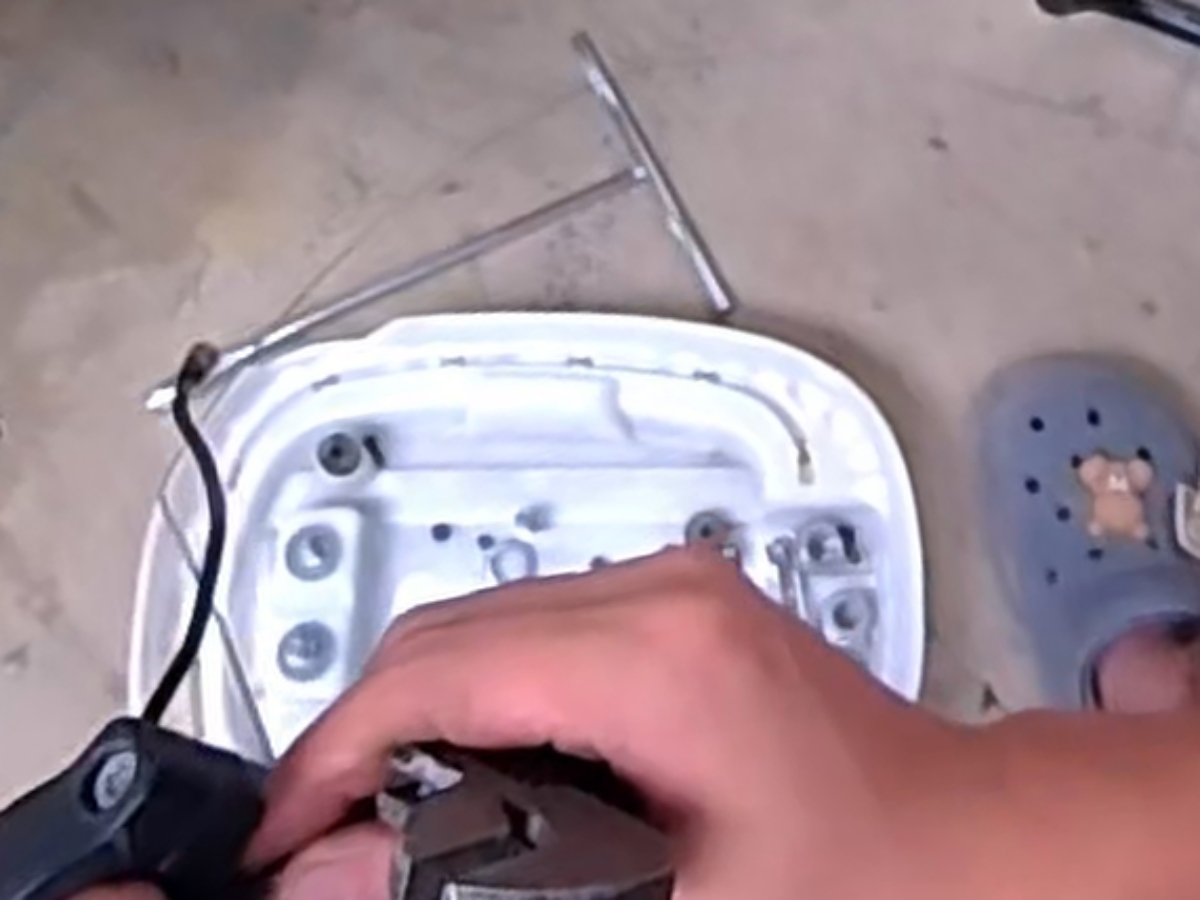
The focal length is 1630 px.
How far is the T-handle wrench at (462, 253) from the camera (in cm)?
83.4
